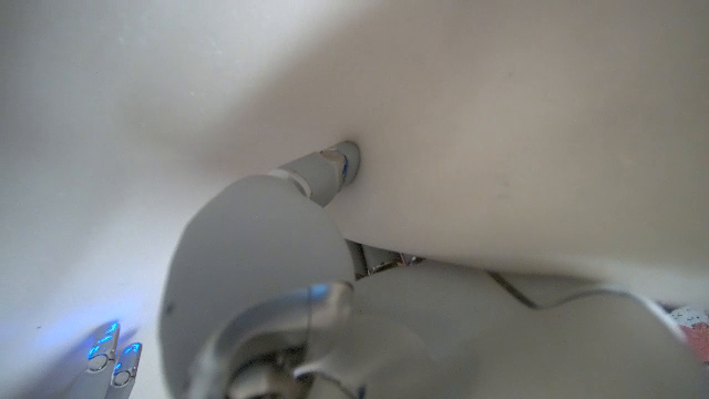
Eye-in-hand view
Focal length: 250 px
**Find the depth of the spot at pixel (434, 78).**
Maybe 4.3 in.

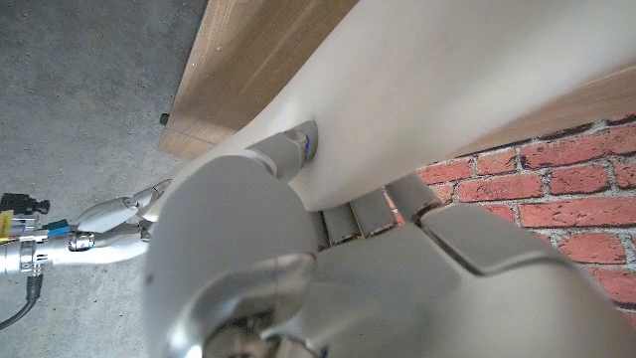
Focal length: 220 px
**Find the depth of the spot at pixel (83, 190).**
Maybe 27.2 in.

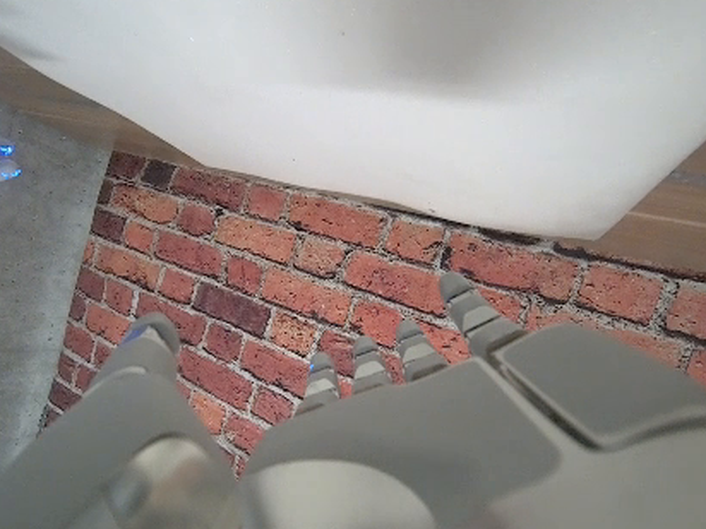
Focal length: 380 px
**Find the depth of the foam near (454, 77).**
Maybe 9.8 in.

